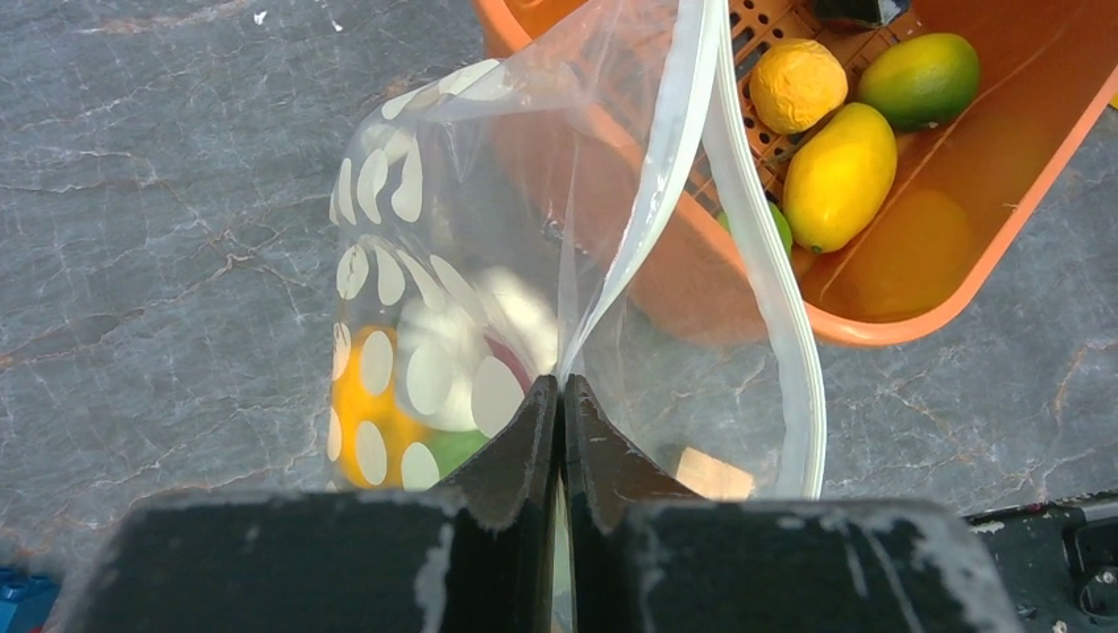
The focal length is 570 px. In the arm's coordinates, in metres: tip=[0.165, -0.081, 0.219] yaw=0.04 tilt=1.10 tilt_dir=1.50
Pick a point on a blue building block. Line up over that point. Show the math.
Blue building block: at (29, 592)
Going straight down, the gripper lands at: (490, 416)
Gap right in the image ≈ -0.225 m
Gap up in the image ≈ -0.087 m
Image right, in the arm's axes = (cos(yaw), sin(yaw)) = (cos(0.04), sin(0.04)) = (0.999, 0.040)
Image up, in the arm's axes = (-sin(yaw), cos(yaw)) = (-0.040, 0.999)
Move = gap right × image right + gap up × image up = -0.225 × (0.999, 0.040) + (-0.087) × (-0.040, 0.999) = (-0.221, -0.096) m
Target = tip + move = (0.165, -0.081) + (-0.221, -0.096) = (-0.056, -0.177) m
Length of the move = √((-0.221)² + (-0.096)²) = 0.241 m
Lined up before the move (within 0.02 m)? 0.241 ≥ 0.02, so no
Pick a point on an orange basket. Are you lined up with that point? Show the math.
Orange basket: at (886, 289)
Going straight down, the gripper lands at: (490, 416)
Gap right in the image ≈ 0.193 m
Gap up in the image ≈ 0.060 m
Image right, in the arm's axes = (cos(yaw), sin(yaw)) = (cos(0.04), sin(0.04)) = (0.999, 0.040)
Image up, in the arm's axes = (-sin(yaw), cos(yaw)) = (-0.040, 0.999)
Move = gap right × image right + gap up × image up = 0.193 × (0.999, 0.040) + 0.060 × (-0.040, 0.999) = (0.190, 0.068) m
Target = tip + move = (0.165, -0.081) + (0.190, 0.068) = (0.355, -0.013) m
Length of the move = √(0.190² + 0.068²) = 0.202 m
Lined up (within 0.02 m)? 0.202 ≥ 0.02, so no
